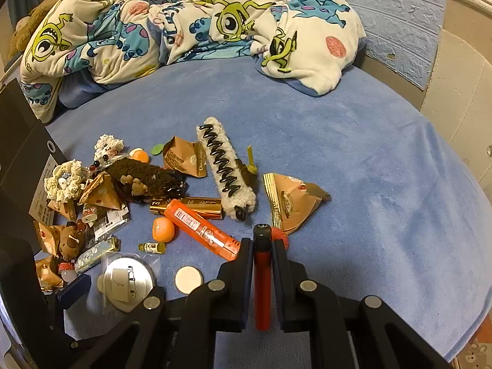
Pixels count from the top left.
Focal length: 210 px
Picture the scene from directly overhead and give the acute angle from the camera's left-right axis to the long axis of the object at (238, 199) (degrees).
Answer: about 69 deg
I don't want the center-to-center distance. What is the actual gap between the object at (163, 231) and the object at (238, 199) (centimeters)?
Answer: about 5.0 cm
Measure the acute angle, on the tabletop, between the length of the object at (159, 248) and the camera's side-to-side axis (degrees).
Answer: about 6 deg
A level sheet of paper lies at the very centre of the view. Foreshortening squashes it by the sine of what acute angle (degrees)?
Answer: about 51 deg
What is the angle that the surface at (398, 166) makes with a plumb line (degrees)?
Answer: about 90 deg
